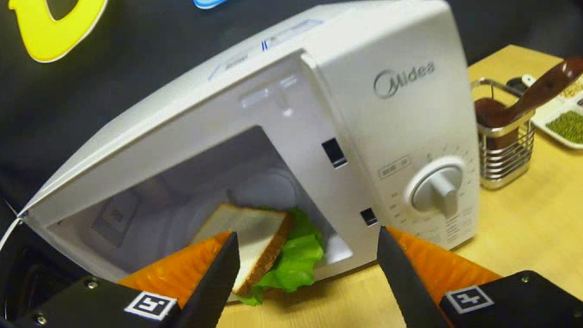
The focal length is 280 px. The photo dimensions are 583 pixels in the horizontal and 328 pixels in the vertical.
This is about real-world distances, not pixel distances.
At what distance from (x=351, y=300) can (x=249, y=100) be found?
0.749 ft

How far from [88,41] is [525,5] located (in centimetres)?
103.1

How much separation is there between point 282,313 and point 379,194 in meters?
0.192

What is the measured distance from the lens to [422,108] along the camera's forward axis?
127mm

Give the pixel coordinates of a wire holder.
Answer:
[502, 145]

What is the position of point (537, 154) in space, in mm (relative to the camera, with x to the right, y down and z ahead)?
(302, 4, 241)

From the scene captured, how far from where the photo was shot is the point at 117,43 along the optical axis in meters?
0.394

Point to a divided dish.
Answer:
(576,113)

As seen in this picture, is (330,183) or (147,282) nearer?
(147,282)

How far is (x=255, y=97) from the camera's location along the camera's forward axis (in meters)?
0.128

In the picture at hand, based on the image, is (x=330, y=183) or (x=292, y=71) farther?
(x=330, y=183)

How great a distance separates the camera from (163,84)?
447mm

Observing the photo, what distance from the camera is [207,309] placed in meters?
0.092

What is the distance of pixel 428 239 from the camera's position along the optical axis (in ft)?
0.651

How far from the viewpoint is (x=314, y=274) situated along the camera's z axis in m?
0.249

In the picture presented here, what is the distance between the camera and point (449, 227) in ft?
0.635

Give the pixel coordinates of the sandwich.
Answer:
(260, 239)

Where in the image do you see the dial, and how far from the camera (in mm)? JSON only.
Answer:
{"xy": [438, 190], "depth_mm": 154}

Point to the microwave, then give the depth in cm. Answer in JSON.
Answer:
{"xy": [389, 98], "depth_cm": 12.2}

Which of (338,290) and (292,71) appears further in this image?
(338,290)

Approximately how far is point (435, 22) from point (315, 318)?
11.19 inches

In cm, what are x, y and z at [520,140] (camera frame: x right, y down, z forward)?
(24.8, -1.7, 22.3)
